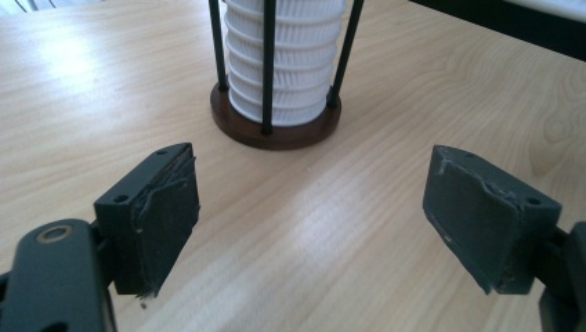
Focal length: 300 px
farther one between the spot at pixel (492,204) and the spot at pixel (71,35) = The spot at pixel (71,35).
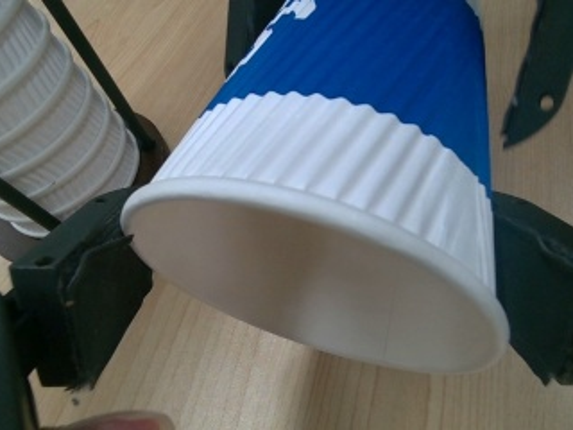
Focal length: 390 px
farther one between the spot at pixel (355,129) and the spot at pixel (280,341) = The spot at pixel (280,341).
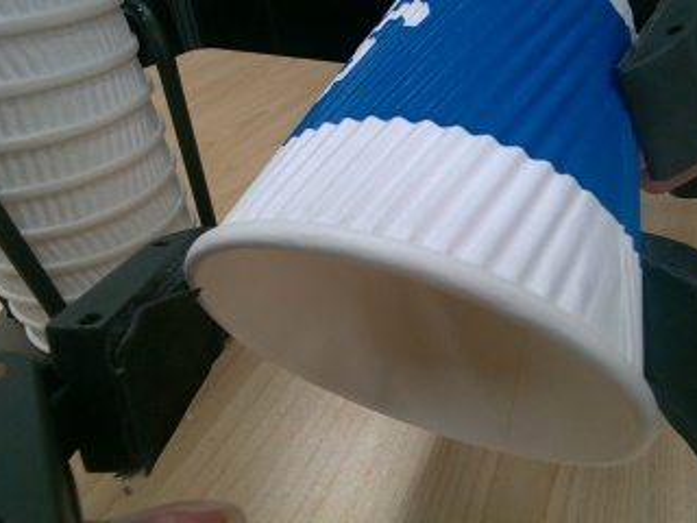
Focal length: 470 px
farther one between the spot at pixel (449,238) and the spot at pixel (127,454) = The spot at pixel (127,454).
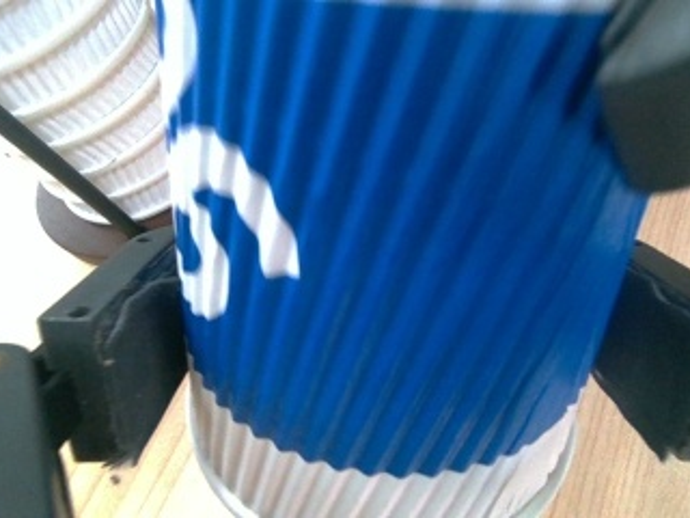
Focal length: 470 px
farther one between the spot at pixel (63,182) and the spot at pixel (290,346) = The spot at pixel (63,182).
